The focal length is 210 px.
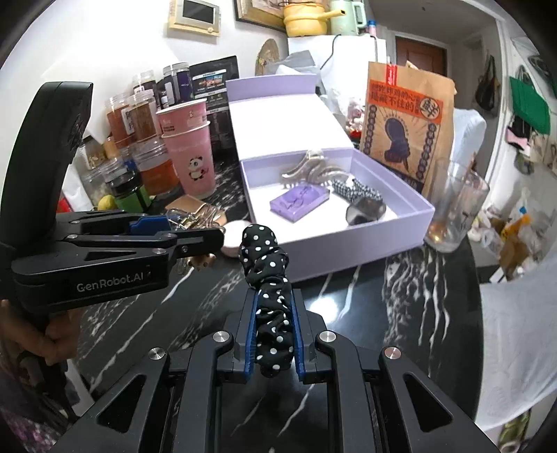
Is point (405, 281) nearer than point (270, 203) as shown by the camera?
Yes

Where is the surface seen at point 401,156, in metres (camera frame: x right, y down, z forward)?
(0.212, -0.136, 0.294)

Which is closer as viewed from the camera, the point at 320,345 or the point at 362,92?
the point at 320,345

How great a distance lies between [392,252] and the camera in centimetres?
24.1

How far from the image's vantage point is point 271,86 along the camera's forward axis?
0.425 metres

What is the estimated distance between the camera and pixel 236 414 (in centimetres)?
12.8

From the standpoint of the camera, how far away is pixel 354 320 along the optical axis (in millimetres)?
187

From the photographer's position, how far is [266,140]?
37.0 cm

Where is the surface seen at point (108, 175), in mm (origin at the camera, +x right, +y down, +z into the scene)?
(-349, -132, 339)

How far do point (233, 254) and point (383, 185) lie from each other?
259 millimetres

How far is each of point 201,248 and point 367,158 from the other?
0.332m

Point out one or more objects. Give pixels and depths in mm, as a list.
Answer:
- black polka-dot scrunchie (268, 279): 114 mm

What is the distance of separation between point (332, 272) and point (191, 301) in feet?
0.527

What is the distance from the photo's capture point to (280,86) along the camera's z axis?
0.429 metres

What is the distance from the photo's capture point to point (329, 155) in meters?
0.374

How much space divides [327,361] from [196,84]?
1.909 ft

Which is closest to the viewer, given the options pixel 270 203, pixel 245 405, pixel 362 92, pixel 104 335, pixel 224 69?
pixel 245 405

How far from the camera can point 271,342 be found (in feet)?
0.297
